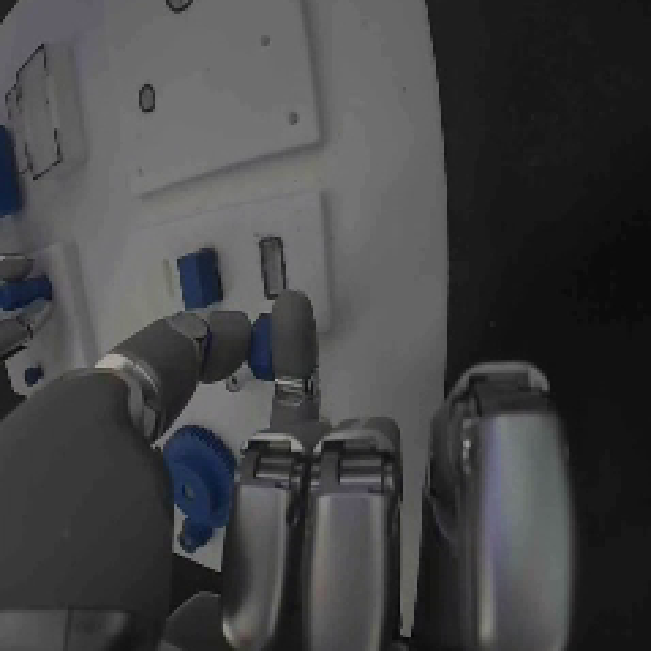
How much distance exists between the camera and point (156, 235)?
181mm

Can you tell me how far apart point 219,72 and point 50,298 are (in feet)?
0.587

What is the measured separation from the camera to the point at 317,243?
0.520 feet

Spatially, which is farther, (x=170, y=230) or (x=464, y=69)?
(x=170, y=230)

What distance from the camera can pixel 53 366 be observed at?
9.30 inches

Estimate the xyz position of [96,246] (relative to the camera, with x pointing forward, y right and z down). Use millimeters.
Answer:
(207, -144, -45)

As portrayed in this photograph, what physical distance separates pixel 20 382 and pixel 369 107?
1.105 ft

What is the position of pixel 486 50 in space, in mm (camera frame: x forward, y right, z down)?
(132, 68, -86)

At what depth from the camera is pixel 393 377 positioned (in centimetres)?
17.1

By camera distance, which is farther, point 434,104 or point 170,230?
point 170,230

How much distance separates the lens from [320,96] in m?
0.151

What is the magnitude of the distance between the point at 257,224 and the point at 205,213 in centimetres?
2.8

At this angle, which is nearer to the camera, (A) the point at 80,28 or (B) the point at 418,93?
(B) the point at 418,93

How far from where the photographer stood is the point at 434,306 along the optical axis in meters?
0.159

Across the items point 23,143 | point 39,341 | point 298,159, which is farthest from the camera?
point 39,341

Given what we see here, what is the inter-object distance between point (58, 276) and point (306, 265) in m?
0.179

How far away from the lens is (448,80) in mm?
139

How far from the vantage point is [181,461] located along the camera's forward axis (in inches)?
8.04

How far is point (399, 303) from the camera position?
16.3cm

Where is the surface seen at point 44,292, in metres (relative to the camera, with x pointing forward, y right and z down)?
(0.210, -0.193, -0.025)

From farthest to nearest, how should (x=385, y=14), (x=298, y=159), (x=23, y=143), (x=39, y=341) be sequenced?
(x=39, y=341) → (x=23, y=143) → (x=298, y=159) → (x=385, y=14)

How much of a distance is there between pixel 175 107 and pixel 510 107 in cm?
14.7

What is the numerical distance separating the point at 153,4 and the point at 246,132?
78 millimetres
